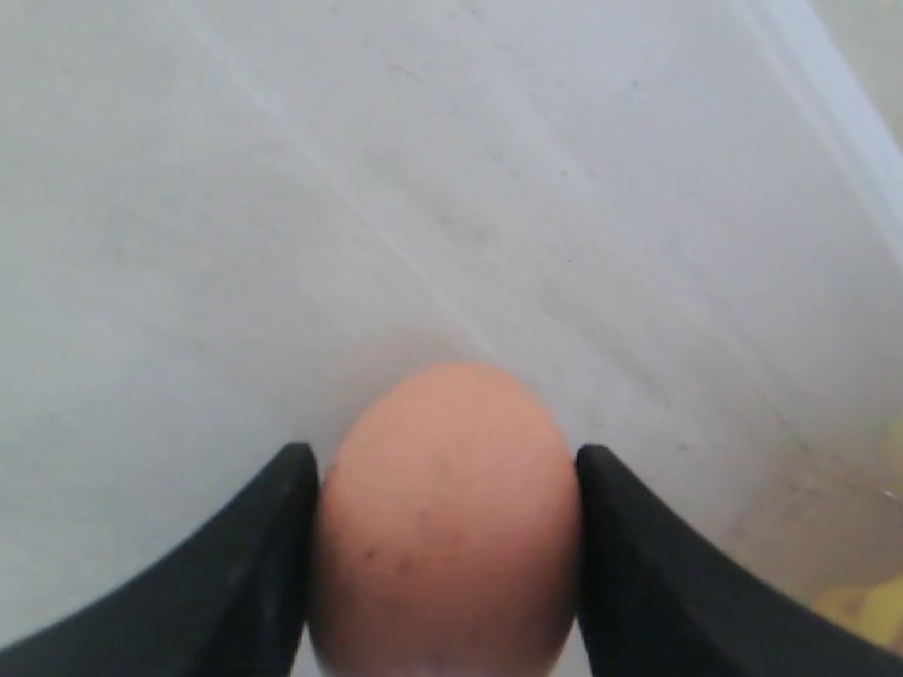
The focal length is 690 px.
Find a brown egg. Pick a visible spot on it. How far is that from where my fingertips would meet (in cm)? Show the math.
Where the fingertips would meet: at (446, 494), depth ≈ 12.0 cm
Brown egg: at (446, 546), depth ≈ 8.7 cm
Forward = object depth - fingertip depth = 8.7 - 12.0 = -3.3 cm
Right of the fingertips ≈ 0.0 cm
Down from the fingertips ≈ -0.2 cm
Straight-line distance = √(forward² + right² + down²) = √((-3.3)² + 0.0² + (-0.2)²) = 3.3 cm
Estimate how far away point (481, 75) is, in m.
0.13
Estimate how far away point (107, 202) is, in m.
0.12
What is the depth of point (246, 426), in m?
0.13
